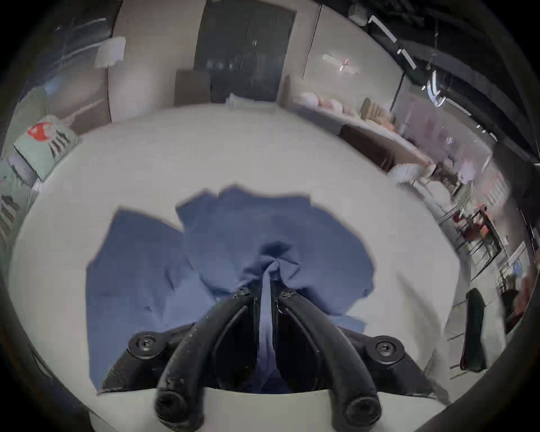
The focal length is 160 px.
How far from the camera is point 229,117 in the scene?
0.64 metres

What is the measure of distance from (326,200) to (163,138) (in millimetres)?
517

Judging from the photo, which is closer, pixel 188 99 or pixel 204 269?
pixel 204 269

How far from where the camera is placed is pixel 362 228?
0.26 metres

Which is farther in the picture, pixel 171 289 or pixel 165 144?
pixel 165 144

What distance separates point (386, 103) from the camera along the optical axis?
315.7 centimetres

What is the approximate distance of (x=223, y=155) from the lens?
359 mm

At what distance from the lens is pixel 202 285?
0.497 ft

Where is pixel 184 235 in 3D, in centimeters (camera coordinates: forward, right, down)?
(19.0, -11.2, 2.6)

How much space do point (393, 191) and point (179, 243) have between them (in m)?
0.61

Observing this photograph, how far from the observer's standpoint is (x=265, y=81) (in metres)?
2.08

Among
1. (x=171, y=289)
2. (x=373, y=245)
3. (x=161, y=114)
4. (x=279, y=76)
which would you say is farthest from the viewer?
(x=279, y=76)

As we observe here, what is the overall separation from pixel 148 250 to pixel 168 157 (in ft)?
0.85

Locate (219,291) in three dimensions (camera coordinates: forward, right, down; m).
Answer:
(0.151, -0.054, 0.079)

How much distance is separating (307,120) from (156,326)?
2559mm

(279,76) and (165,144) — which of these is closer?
(165,144)

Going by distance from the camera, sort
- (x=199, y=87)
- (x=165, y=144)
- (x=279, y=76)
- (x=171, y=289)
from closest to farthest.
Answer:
(x=171, y=289) → (x=165, y=144) → (x=199, y=87) → (x=279, y=76)

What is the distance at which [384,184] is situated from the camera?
0.45 meters

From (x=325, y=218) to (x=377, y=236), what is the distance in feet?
0.38

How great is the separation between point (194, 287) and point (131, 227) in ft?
0.46

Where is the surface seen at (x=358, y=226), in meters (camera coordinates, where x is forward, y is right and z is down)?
(0.263, 0.159, 0.020)

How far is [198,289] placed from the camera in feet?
0.48

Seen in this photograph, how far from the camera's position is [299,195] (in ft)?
0.96
